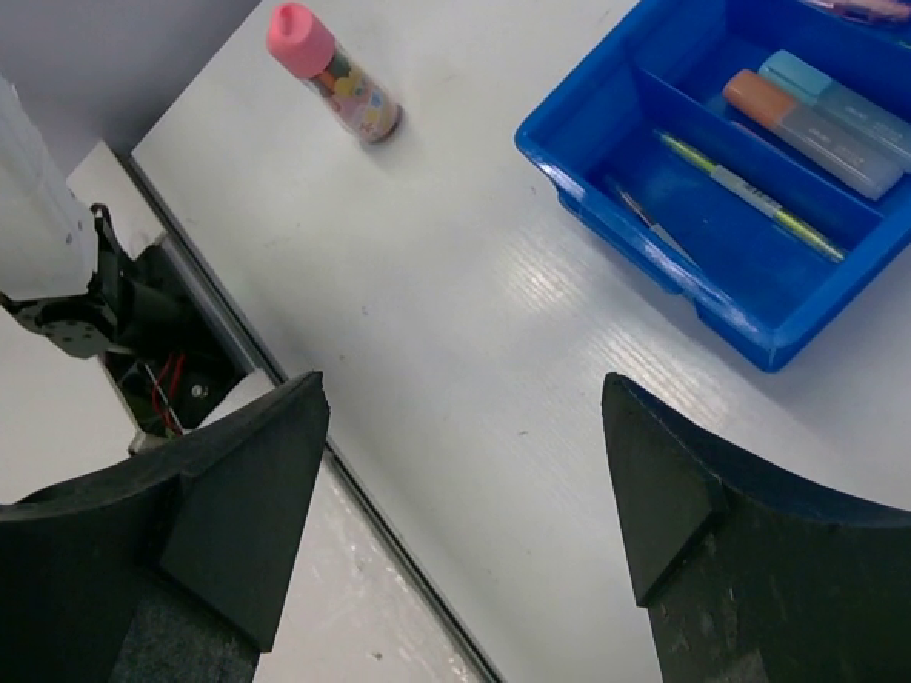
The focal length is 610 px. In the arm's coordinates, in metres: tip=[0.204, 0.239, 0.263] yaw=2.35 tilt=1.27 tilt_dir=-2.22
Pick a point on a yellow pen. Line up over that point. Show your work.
Yellow pen: pixel (724, 176)
Where the gripper would land: (640, 478)
Offset right in the image ≈ 0.070 m
Offset up in the image ≈ 0.180 m
Image right, in the arm's axes = (cos(yaw), sin(yaw)) = (cos(2.35), sin(2.35)) = (-0.703, 0.711)
Image up, in the arm's axes = (-sin(yaw), cos(yaw)) = (-0.711, -0.703)
Move = offset right * image right + offset up * image up = 0.070 * (-0.703, 0.711) + 0.180 * (-0.711, -0.703) = (-0.177, -0.077) m
New position = tip + move = (0.204, 0.239) + (-0.177, -0.077) = (0.027, 0.162) m
Distance to move = sqrt((-0.177)^2 + (-0.077)^2) = 0.193 m
Lined up before moving (within 0.02 m)? 0.193 >= 0.02, so no
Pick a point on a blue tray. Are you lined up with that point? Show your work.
Blue tray: pixel (713, 20)
Where the gripper would land: (640, 478)
Offset right in the image ≈ 0.078 m
Offset up in the image ≈ 0.287 m
Image right, in the arm's axes = (cos(yaw), sin(yaw)) = (cos(2.35), sin(2.35)) = (-0.703, 0.711)
Image up, in the arm's axes = (-sin(yaw), cos(yaw)) = (-0.711, -0.703)
Move = offset right * image right + offset up * image up = 0.078 * (-0.703, 0.711) + 0.287 * (-0.711, -0.703) = (-0.259, -0.146) m
New position = tip + move = (0.204, 0.239) + (-0.259, -0.146) = (-0.055, 0.093) m
Distance to move = sqrt((-0.259)^2 + (-0.146)^2) = 0.297 m
Lined up (within 0.02 m)? 0.297 >= 0.02, so no
